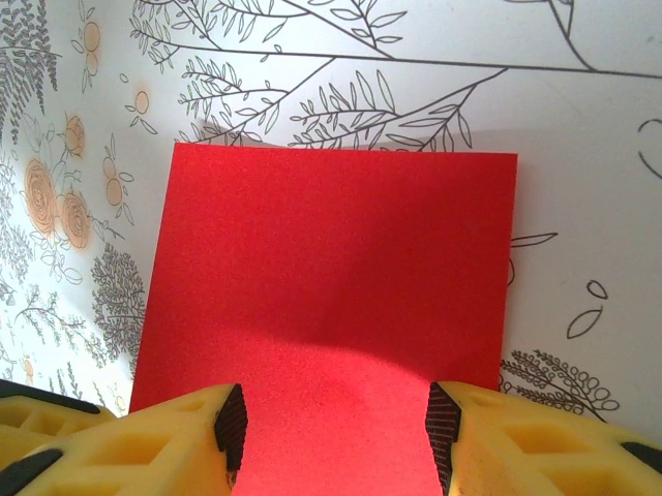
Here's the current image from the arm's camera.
Query: Say how much deeper the paper @ (331, 269) sits than the spot at pixel (543, 214).
(1) 2.7 centimeters
(2) 4.3 centimeters
Result: (1)
Query: Checking: how far is the paper @ (331, 269) from the spot at pixel (118, 268)?
(1) 43.4 centimeters
(2) 22.5 centimeters
(3) 11.7 centimeters
Result: (3)
Query: Report the depth value at the spot at pixel (626, 368).
(1) 14.2 centimeters
(2) 7.1 centimeters
Result: (2)
Query: The spot at pixel (313, 243) or the spot at pixel (156, 26), which one's closer?
(1) the spot at pixel (313, 243)
(2) the spot at pixel (156, 26)
Result: (1)
